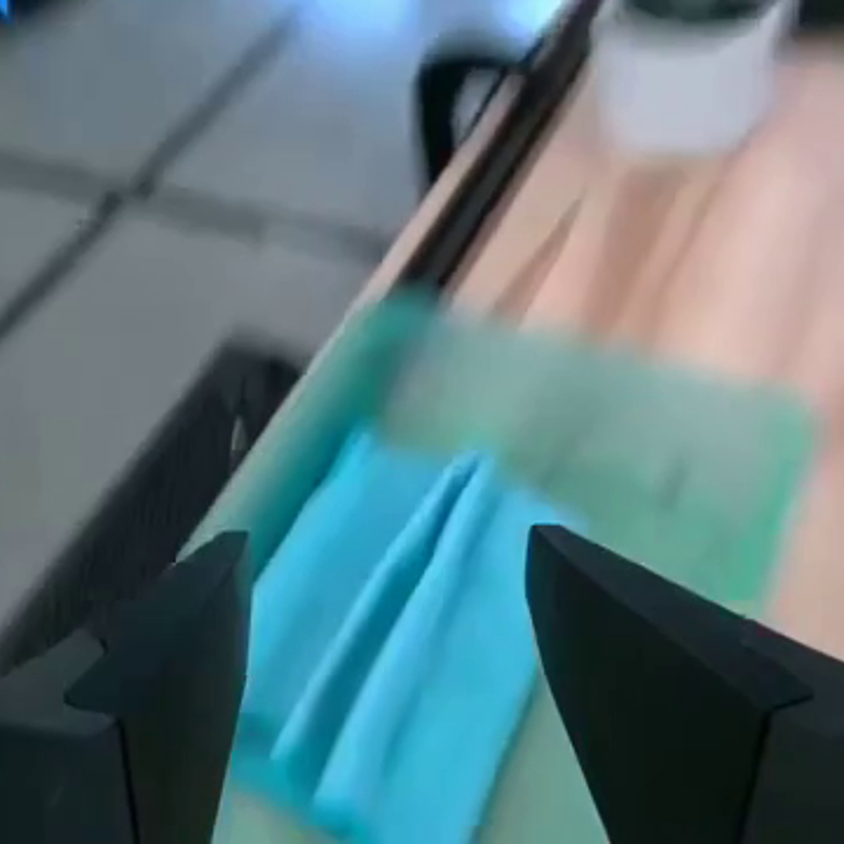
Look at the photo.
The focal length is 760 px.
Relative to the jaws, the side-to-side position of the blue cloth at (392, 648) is 1.7 cm to the right.
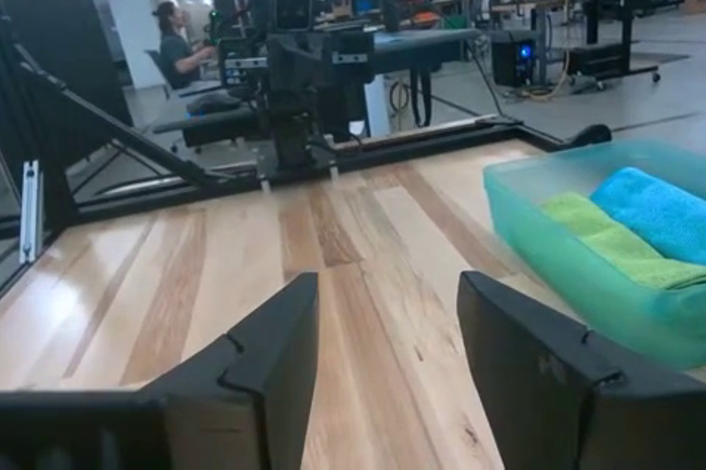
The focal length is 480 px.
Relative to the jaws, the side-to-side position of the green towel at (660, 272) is 20.1 cm to the right.
